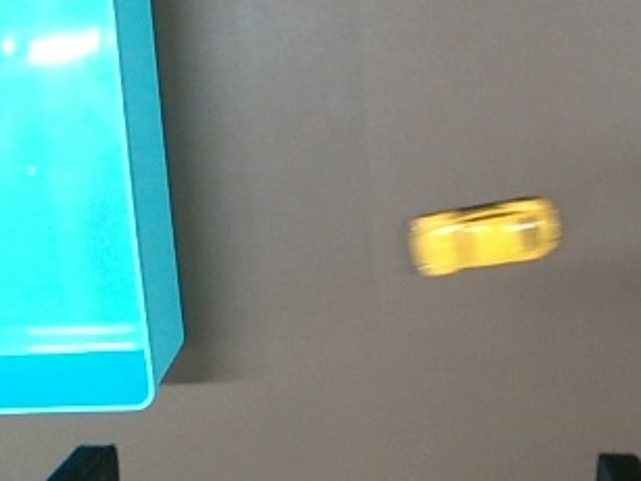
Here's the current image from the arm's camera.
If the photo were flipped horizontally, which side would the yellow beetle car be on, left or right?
Left.
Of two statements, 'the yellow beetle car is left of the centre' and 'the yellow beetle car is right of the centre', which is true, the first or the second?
The second.
